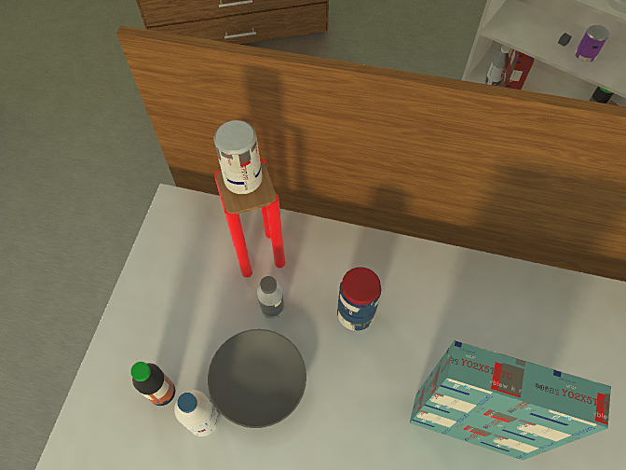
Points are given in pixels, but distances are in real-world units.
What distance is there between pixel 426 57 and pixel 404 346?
5.740 ft

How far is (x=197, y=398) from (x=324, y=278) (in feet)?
1.216

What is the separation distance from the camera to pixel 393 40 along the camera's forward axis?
2.569 m

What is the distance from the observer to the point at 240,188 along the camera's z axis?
94.4 centimetres

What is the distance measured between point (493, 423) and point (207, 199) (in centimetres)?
73.5

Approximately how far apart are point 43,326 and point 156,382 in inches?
47.20

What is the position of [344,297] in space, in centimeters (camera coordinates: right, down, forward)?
(5.4, 11.1, 101.4)

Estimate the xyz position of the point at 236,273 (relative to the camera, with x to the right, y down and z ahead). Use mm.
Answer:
(-160, 80, 1179)

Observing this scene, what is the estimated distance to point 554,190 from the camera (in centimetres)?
107.9

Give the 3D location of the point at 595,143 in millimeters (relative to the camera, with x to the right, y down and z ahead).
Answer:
(453, -147, 948)

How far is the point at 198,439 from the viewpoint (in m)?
1.025

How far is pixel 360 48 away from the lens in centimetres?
254.7

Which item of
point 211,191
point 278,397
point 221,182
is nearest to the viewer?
point 221,182

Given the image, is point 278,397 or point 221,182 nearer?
point 221,182

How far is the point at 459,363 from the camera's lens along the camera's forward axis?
76.3cm

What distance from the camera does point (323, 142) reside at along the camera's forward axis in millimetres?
1115

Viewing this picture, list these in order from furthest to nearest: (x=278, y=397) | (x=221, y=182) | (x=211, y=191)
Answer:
(x=211, y=191) > (x=278, y=397) > (x=221, y=182)

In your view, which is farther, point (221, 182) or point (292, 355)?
point (292, 355)

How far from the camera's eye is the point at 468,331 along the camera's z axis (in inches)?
44.20

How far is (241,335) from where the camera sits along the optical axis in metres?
1.083

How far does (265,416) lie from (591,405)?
21.04 inches

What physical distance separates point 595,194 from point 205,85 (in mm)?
735
